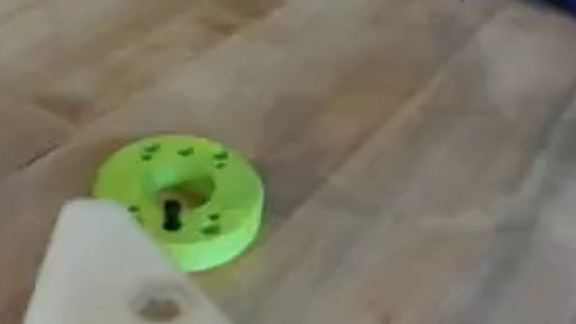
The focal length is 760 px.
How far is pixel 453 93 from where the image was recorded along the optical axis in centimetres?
55.5

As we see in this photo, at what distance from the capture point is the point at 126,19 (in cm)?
57.8

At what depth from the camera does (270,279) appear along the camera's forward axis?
397mm

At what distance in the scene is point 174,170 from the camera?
41.9 centimetres

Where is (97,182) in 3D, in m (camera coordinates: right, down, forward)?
(-0.103, 0.011, 0.405)

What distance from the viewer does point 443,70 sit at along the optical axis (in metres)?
0.576

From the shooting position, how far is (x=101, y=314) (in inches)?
4.16

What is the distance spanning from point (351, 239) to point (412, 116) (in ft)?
0.438

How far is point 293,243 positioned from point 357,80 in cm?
17.6

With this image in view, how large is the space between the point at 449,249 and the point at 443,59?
0.207 m

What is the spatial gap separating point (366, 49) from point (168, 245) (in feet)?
0.901

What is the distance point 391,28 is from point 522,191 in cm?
19.9

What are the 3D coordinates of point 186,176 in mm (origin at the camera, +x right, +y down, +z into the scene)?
(-57, 8, 422)

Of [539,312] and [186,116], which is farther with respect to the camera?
[186,116]

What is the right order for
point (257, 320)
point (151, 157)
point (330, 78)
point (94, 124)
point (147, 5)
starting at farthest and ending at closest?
point (147, 5), point (330, 78), point (94, 124), point (151, 157), point (257, 320)

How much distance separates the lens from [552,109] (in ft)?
1.818

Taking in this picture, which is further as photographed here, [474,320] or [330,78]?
[330,78]

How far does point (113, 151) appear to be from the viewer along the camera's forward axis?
459mm

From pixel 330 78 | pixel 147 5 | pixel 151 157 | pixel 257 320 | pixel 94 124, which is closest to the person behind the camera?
pixel 257 320

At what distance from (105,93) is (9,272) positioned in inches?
6.38

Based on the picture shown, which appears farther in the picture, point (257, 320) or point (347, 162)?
point (347, 162)

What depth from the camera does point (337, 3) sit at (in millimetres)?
640

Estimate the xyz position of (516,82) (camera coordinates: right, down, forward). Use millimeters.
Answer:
(171, -60, 576)
